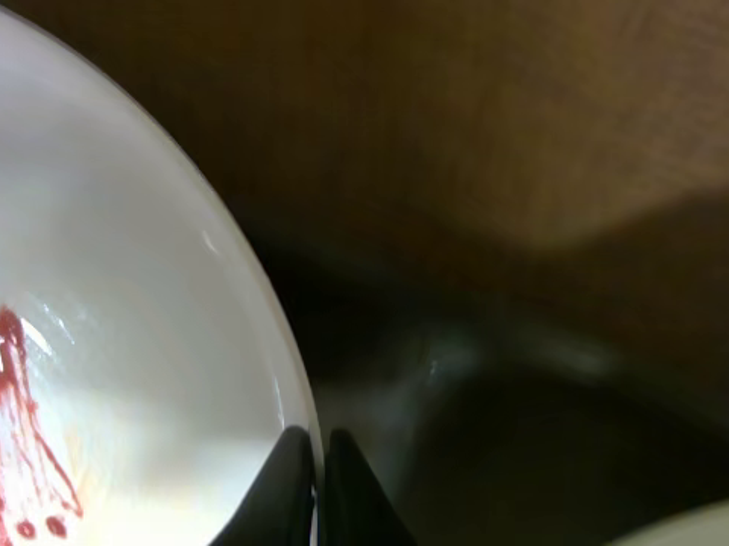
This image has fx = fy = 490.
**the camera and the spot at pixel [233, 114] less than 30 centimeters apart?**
yes

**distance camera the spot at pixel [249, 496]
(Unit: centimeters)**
about 6.6 centimeters

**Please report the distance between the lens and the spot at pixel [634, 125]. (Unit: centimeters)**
about 10.9 centimeters

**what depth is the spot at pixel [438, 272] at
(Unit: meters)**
about 0.114 meters

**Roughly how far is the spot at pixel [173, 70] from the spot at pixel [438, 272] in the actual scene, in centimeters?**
about 8.1 centimeters

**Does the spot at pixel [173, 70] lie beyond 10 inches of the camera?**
no

